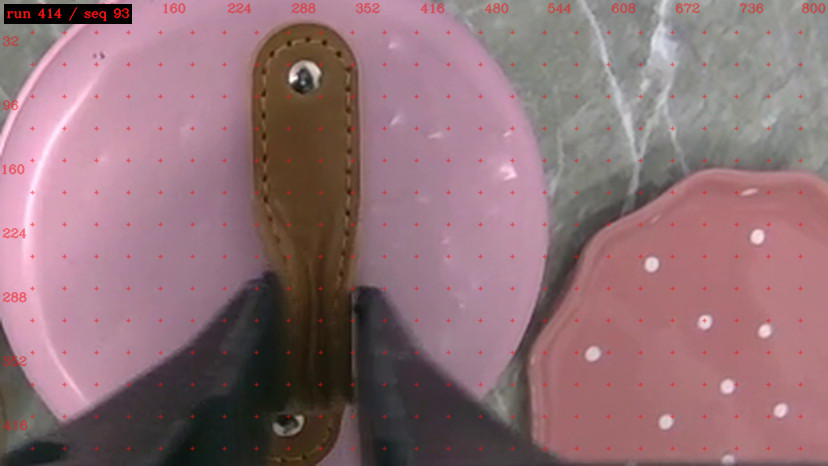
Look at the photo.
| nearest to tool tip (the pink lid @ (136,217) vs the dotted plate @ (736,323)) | The pink lid |
